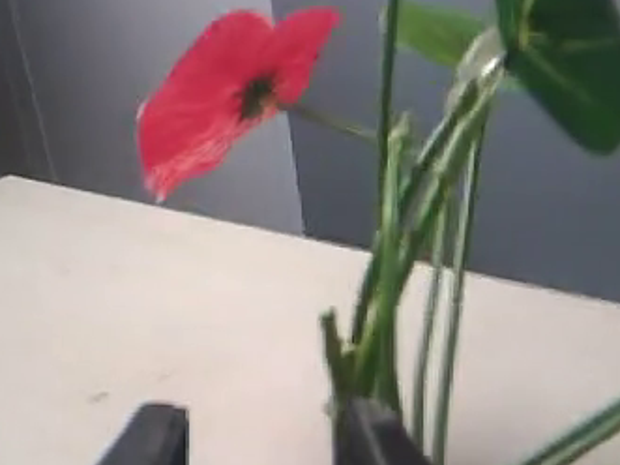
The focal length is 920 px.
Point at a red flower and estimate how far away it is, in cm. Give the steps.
Pixel: (248, 64)
Opposite edges: (195, 42), (260, 122)
Span in pixels = √((260 − 195)² + (122 − 42)²) = 103 px
Actual span ≈ 4.0 cm
Depth = focal length × actual span ÷ span in pixels = 920 × 4.0 ÷ 103 = 35.7 cm
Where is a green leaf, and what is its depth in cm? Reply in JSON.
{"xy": [574, 59], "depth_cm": 20.1}
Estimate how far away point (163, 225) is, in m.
0.67
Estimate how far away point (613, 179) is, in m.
0.71
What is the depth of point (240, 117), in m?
0.35
